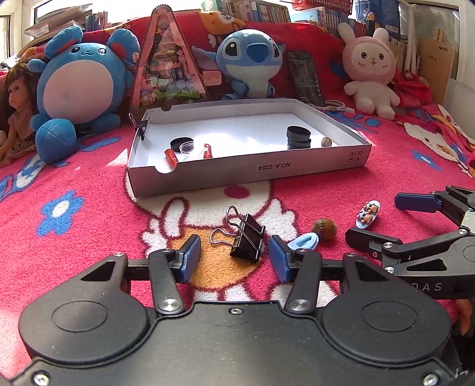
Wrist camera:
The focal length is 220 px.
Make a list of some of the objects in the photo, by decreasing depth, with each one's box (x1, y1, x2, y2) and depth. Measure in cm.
pink bunny plush toy: [338, 23, 400, 120]; 45.2 cm
blue plush toy: [192, 29, 285, 100]; 39.1 cm
cardboard box: [127, 98, 371, 197]; 32.7 cm
brown round bead: [321, 137, 332, 147]; 30.3 cm
black round cap: [287, 126, 311, 142]; 30.2 cm
blue plush toy: [28, 26, 140, 164]; 30.1 cm
black round cap: [170, 137, 193, 153]; 29.1 cm
black round cap: [287, 138, 311, 149]; 28.5 cm
black binder clip: [129, 110, 153, 141]; 28.1 cm
red plastic piece: [203, 144, 213, 159]; 26.1 cm
red plastic piece: [164, 148, 178, 169]; 25.2 cm
brown round bead: [312, 218, 337, 241]; 16.8 cm
black binder clip: [210, 206, 265, 263]; 15.5 cm

